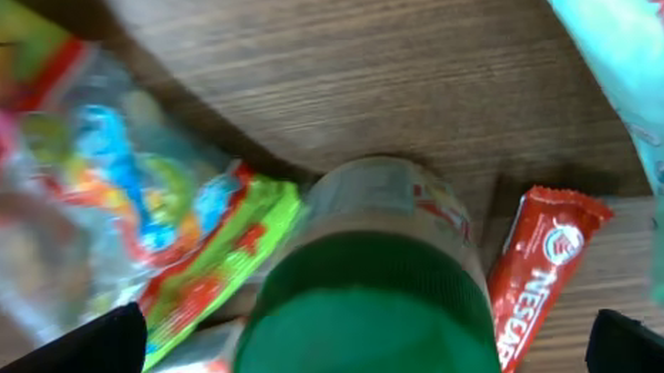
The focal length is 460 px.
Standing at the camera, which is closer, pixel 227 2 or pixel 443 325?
pixel 443 325

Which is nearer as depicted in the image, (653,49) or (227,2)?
(653,49)

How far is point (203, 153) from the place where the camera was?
6.74 inches

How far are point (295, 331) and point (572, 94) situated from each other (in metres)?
0.12

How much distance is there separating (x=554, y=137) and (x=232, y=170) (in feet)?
0.39

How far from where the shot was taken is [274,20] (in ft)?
0.54

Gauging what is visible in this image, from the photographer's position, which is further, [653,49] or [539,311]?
[539,311]

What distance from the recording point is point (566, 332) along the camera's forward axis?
0.19 m

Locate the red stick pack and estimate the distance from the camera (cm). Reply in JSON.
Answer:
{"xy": [540, 268], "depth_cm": 16.7}

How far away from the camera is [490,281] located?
0.18 m

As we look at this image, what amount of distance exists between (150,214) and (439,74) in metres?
0.11

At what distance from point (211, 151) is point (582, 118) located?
0.14 meters

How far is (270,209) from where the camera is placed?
0.595ft

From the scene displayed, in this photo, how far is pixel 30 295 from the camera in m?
0.18

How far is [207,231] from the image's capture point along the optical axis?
0.17m

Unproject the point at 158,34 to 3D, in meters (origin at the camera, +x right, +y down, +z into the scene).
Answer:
(-0.064, -0.057, 0.173)

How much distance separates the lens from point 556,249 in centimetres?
16.4

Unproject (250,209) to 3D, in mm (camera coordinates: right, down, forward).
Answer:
(-30, 9, 176)
